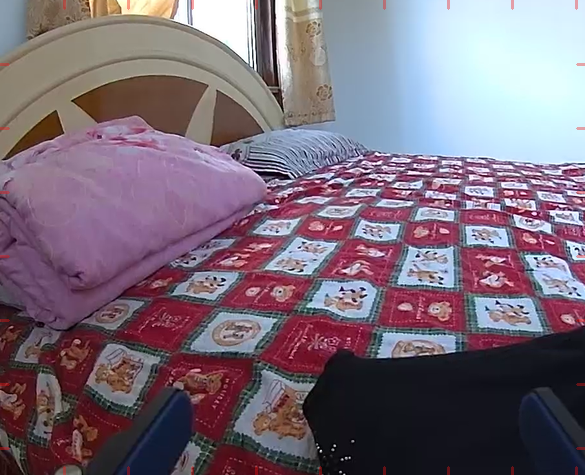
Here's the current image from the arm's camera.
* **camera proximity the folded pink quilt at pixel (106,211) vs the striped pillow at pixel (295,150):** The folded pink quilt.
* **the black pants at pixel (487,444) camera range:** 21.8 cm.
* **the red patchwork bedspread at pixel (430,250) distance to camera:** 59.2 cm.
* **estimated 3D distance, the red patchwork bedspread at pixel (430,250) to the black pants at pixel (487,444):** 40.3 cm.
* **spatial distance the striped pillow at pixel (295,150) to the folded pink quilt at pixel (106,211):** 86.4 cm.
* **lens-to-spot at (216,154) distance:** 82.2 cm.
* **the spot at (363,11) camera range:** 217.4 cm.
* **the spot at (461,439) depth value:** 22.2 cm.
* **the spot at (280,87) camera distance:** 181.3 cm.
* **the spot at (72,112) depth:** 81.8 cm.
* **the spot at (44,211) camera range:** 44.2 cm.
